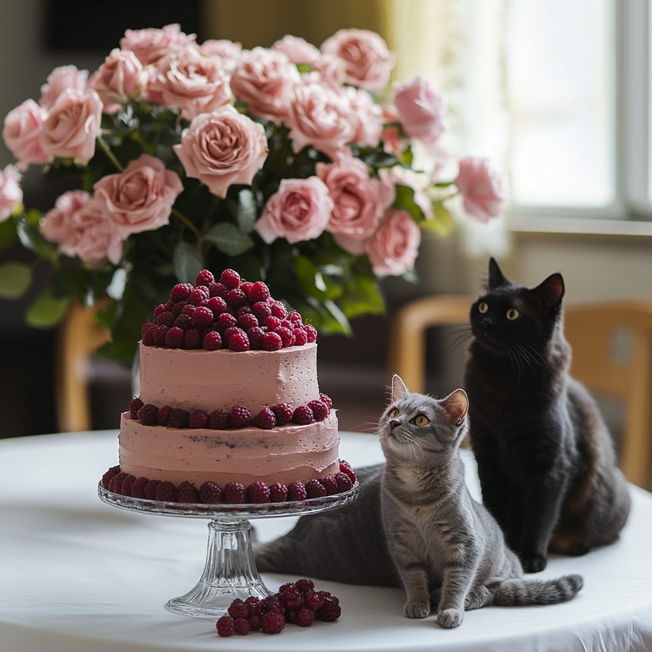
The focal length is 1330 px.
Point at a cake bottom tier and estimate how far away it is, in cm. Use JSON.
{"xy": [231, 453], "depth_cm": 140.3}
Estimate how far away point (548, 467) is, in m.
1.532
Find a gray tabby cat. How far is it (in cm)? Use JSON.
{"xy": [416, 524], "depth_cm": 140.8}
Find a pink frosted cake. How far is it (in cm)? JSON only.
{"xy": [228, 403], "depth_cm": 142.4}
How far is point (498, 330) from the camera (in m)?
1.494
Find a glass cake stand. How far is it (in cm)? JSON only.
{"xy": [226, 544], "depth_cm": 149.7}
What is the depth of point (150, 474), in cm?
142.6
